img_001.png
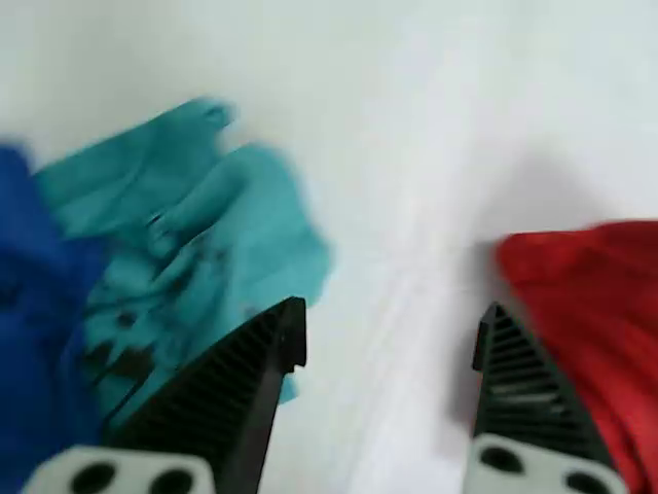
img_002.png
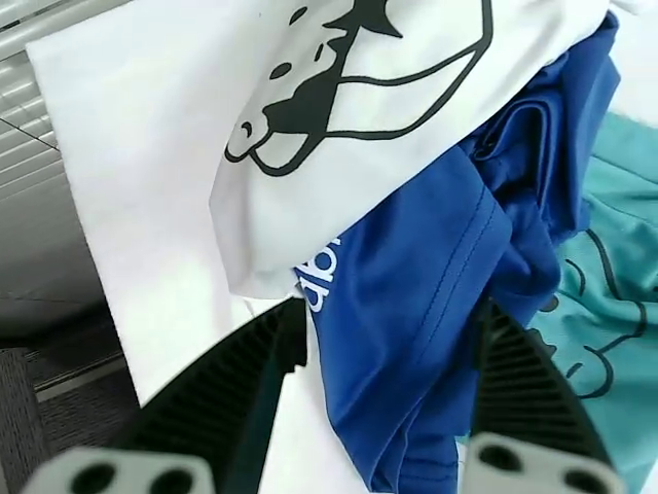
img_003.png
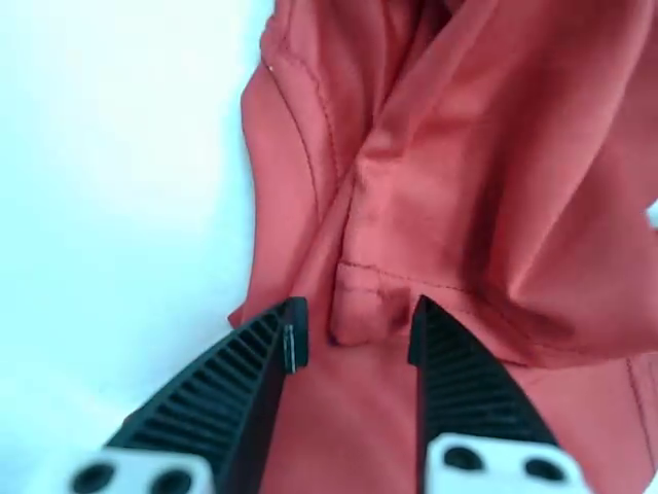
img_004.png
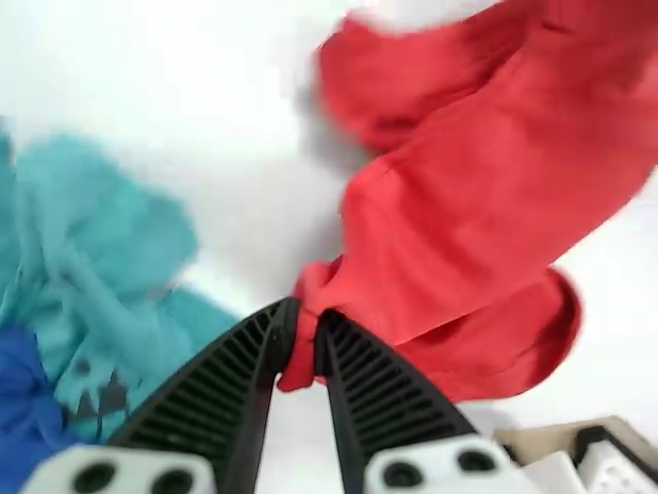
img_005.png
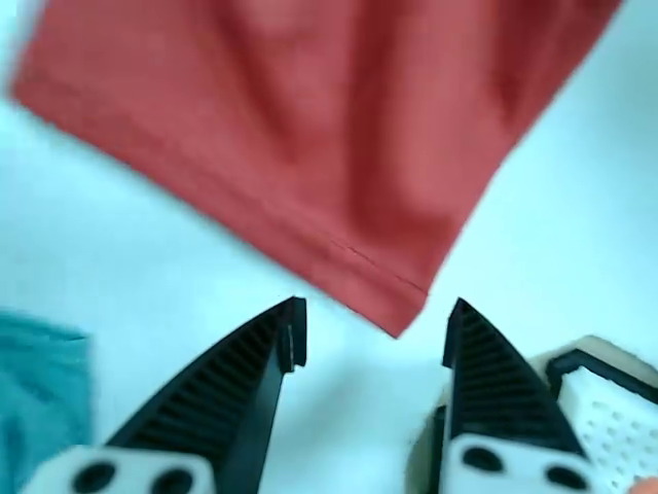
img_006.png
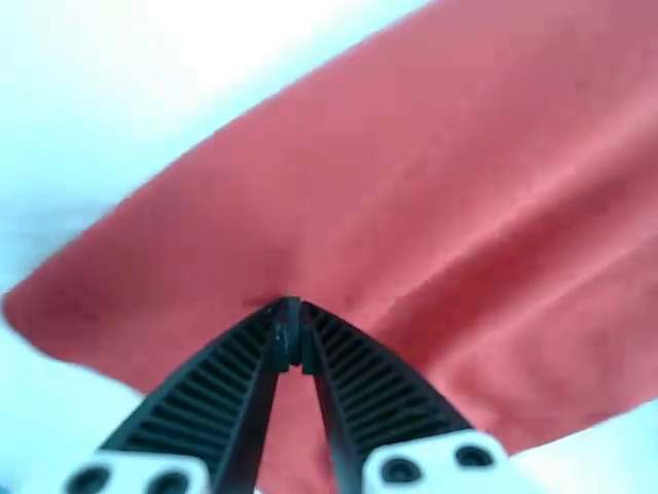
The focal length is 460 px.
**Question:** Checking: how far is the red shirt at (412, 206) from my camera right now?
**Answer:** 12.5 cm

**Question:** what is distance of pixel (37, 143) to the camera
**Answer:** 11.5 cm

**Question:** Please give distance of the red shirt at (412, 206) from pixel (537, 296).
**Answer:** 4.9 cm

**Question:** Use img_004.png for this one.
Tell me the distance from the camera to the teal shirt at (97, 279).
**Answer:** 21.7 cm

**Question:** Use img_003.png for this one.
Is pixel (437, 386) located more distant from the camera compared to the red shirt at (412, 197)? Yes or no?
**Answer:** no

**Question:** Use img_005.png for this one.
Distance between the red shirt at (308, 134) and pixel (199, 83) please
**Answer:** 3.9 cm

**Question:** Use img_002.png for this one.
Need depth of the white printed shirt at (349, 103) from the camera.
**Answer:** 16.4 cm

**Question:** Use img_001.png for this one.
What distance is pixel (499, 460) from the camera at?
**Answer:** 7.6 cm

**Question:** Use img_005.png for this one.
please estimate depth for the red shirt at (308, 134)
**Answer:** 16.1 cm

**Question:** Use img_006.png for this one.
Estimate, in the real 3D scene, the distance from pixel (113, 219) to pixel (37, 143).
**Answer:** 2.5 cm

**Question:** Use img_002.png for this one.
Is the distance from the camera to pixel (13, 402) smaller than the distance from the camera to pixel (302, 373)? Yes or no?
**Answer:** no

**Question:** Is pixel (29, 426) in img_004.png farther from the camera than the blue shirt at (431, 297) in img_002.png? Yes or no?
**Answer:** yes

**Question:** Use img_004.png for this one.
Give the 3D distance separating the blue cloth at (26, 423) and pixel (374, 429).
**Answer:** 25.2 cm

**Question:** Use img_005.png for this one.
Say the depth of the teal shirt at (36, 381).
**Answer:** 19.3 cm

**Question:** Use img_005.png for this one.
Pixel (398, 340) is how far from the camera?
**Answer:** 20.0 cm

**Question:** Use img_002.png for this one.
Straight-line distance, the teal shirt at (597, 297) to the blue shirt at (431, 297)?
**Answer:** 7.9 cm

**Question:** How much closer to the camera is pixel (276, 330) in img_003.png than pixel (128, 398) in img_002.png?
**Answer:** 87.8 cm

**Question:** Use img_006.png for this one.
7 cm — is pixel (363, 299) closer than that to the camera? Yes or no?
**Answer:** no

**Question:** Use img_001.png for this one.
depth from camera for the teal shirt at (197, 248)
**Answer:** 22.5 cm

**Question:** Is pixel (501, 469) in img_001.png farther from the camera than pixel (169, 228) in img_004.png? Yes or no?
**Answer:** no

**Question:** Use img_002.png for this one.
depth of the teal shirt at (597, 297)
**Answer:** 21.3 cm

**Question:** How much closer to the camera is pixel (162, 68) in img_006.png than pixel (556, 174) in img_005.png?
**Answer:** 6.0 cm

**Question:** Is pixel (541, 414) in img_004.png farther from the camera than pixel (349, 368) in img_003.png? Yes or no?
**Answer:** yes

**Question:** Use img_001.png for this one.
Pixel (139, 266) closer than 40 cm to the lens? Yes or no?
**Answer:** yes

